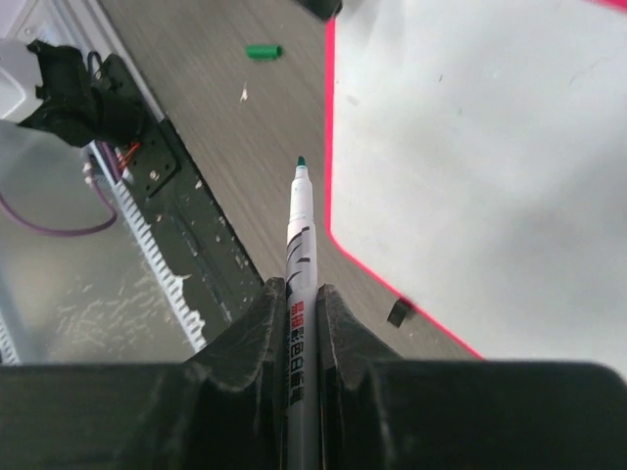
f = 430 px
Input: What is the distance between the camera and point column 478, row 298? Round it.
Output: 29 cm
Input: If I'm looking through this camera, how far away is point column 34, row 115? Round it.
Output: 41 cm
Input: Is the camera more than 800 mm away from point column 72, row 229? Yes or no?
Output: no
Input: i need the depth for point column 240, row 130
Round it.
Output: 48 cm
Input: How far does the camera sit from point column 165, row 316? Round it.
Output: 53 cm
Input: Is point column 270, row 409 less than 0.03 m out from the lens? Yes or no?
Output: no
